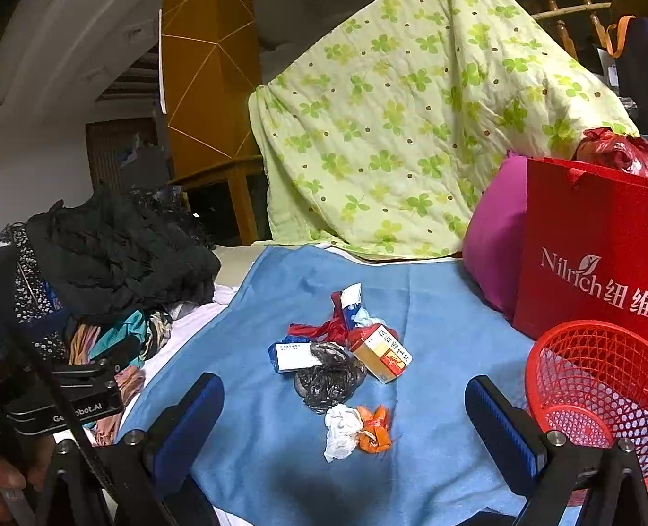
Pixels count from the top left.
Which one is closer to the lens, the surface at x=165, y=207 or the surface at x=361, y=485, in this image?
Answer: surface at x=361, y=485
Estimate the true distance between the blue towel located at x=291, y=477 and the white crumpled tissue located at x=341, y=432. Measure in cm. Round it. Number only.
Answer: 9
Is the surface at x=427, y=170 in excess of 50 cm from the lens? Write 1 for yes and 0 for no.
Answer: 1
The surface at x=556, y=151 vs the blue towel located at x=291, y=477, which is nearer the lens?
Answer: blue towel located at x=291, y=477
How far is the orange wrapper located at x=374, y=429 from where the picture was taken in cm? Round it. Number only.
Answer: 32
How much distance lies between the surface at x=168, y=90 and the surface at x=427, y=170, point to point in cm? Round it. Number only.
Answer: 128
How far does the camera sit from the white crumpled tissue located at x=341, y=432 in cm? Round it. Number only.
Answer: 33
